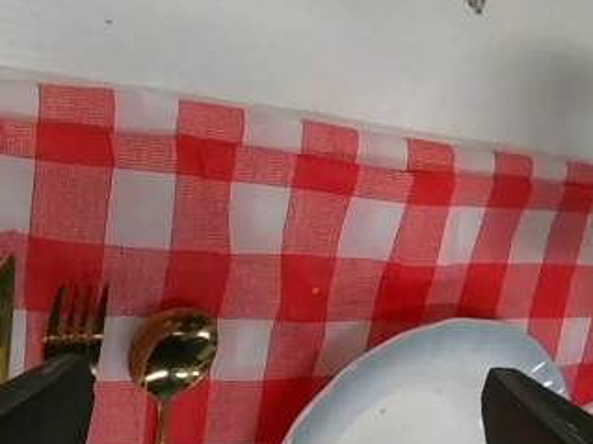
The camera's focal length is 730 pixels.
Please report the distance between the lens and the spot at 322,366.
36.0 centimeters
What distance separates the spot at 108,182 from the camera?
28.9 centimeters
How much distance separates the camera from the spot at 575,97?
41.3 centimeters
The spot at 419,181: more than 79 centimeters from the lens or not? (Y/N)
N
